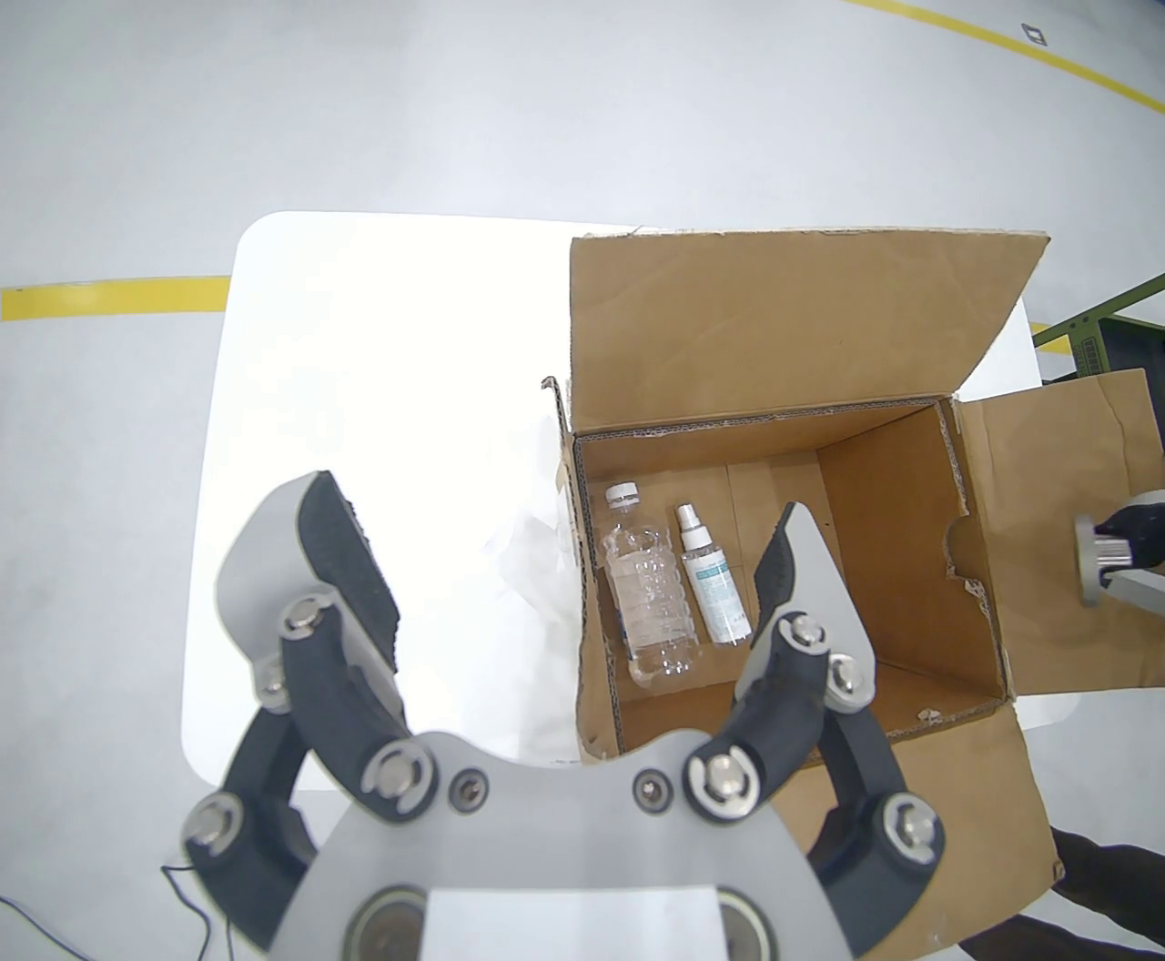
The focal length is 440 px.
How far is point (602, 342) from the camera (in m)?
0.246
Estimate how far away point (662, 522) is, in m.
0.446
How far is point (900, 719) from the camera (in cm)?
29.6
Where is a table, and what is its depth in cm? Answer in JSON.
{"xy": [363, 362], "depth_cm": 45.2}
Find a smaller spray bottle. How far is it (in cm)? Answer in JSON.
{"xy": [710, 583], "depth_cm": 41.2}
